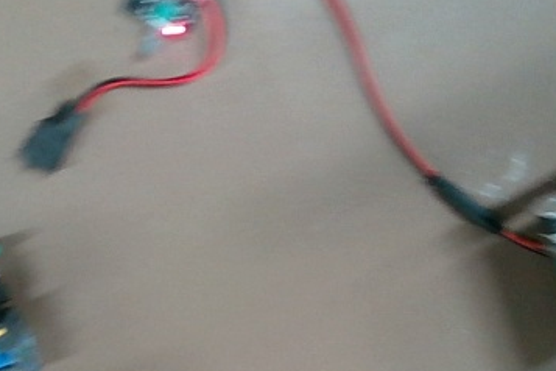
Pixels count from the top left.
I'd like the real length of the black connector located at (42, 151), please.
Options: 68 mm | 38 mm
38 mm
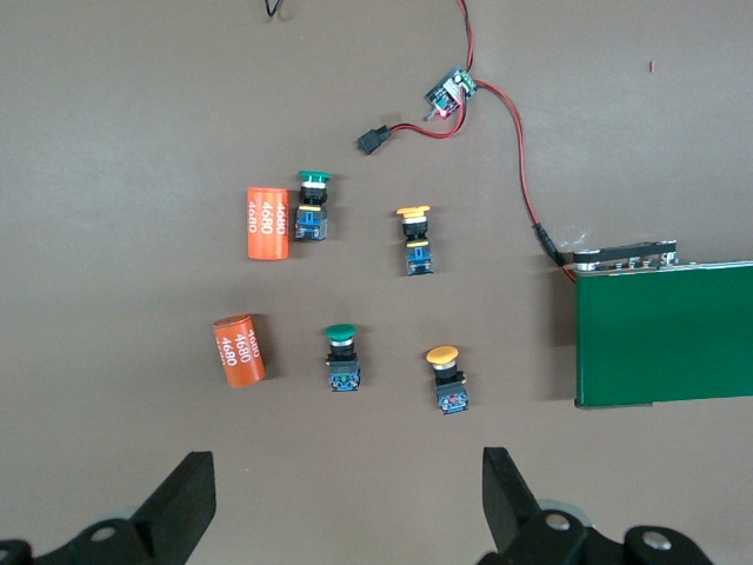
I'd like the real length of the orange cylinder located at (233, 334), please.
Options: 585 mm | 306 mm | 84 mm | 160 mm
84 mm
